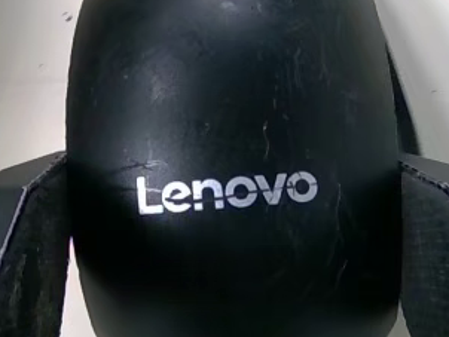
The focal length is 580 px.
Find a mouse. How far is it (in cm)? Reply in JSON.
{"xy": [232, 149], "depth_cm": 8.4}
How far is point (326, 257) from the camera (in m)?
0.08
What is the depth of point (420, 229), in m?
0.08
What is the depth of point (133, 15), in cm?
9.9
